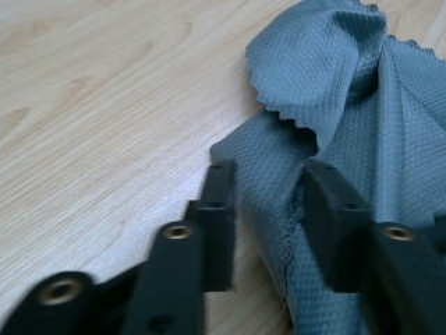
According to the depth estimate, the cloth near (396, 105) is 5.6 inches from the camera.
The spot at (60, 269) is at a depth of 5.2 inches.
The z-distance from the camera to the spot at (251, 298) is 5.0 inches.
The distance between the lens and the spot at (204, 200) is 3.0 inches.
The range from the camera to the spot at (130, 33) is 8.1 inches.
